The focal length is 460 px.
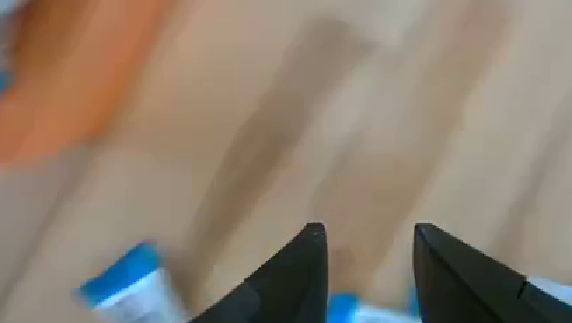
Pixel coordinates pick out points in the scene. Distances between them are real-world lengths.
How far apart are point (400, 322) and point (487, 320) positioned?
153 mm

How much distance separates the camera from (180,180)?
0.211 metres

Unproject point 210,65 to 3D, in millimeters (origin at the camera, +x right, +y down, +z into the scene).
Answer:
(-33, -43, 209)

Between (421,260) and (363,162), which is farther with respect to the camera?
(363,162)

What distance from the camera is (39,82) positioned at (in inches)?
8.17

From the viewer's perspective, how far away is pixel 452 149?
213 mm

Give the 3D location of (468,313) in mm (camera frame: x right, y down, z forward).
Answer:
(30, 25, 71)

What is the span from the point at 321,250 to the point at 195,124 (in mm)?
134

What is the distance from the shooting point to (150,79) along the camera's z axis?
0.208 metres

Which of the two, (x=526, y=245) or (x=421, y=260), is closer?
(x=421, y=260)

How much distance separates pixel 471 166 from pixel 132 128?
0.523 feet

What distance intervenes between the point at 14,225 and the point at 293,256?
0.173 m

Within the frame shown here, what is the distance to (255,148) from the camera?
8.32 inches

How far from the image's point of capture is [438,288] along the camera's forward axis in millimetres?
84

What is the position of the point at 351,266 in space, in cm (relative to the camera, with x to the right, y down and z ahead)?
(3.1, 5.0, 21.5)

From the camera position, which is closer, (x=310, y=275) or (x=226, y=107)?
(x=310, y=275)

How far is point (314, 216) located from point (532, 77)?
126 millimetres

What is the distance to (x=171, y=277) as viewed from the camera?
8.41 inches

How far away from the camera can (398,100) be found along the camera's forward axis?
0.694 feet

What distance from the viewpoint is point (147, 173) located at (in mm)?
211

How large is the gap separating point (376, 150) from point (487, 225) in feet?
0.221
